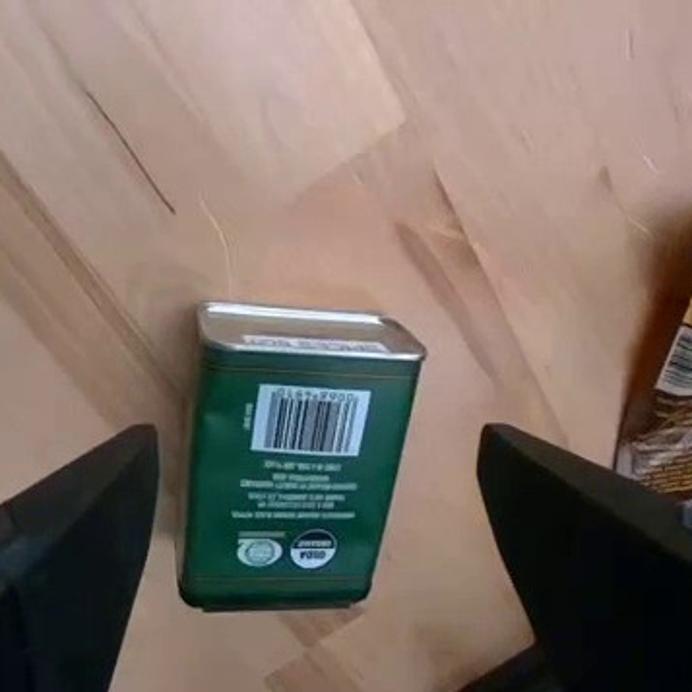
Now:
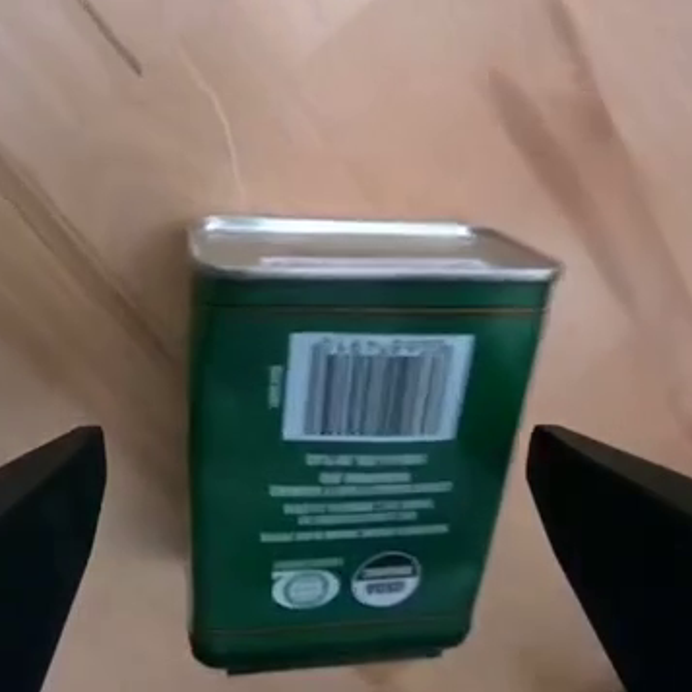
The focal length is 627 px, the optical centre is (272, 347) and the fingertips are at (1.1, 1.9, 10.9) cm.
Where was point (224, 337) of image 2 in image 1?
[218, 385]
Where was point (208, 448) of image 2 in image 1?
[202, 454]
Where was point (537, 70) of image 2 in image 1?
[427, 223]
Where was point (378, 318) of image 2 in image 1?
[313, 378]
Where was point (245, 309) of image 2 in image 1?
[232, 368]
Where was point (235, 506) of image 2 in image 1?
[217, 492]
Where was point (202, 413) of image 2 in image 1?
[200, 432]
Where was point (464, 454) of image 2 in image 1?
[364, 466]
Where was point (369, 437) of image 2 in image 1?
[304, 451]
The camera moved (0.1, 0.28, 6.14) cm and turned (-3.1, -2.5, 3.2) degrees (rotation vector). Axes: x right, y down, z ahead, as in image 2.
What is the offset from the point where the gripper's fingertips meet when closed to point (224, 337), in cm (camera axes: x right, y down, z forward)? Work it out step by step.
Same point in image 1: (218, 385)
Lens distortion: small
With the camera's turn undone = (218, 385) rotated by (3.1, 2.5, -3.2) degrees = (247, 353)
Disparity in x = 247 − 224 = 23 px
Pixels from centre = 247 − 272 = -25 px
Depth = (focal length × move right − pixels from centre × move ahead) / disparity = (627 × 0.1 − (-25) × 6.14) / 23 = (62.7 − (-153.5)) / 23 = 216.2 / 23 = 9.4 cm
Right of the camera = (x − centre x) × depth / focal length = (224 − 272) × 9.4 / 627 = -0.7 cm
Down from the camera = (y − centre y) × depth / focal length = (337 − 347) × 9.4 / 627 = -0.1 cm
Offset = (right, down, depth) − fingertips = (-0.7, -0.1, 9.4) − (1.1, 1.9, 10.9) = (-1.8, -2.0, -1.5) cm
If I closed now, would that point be between the fingertips? no
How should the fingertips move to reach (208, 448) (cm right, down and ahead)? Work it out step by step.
Same point in image 1: (202, 454)
Lens distortion: small
With the camera's turn undone = (202, 454) rotated by (3.1, 2.5, -3.2) degrees = (235, 422)
Disparity in x = 235 − 208 = 27 px
Pixels from centre = 235 − 272 = -37 px
Depth = (focal length × move right − pixels from centre × move ahead) / disparity = (627 × 0.1 − (-37) × 6.14) / 27 = (62.7 − (-227.18)) / 27 = 289.88 / 27 = 10.7 cm
Right of the camera = (x − centre x) × depth / focal length = (208 − 272) × 10.7 / 627 = -1.1 cm
Down from the camera = (y − centre y) × depth / focal length = (448 − 347) × 10.7 / 627 = 1.7 cm
Offset = (right, down, depth) − fingertips = (-1.1, 1.7, 10.7) − (1.1, 1.9, 10.9) = (-2.2, -0.2, -0.2) cm
If I closed now, would that point be between the fingertips? maybe
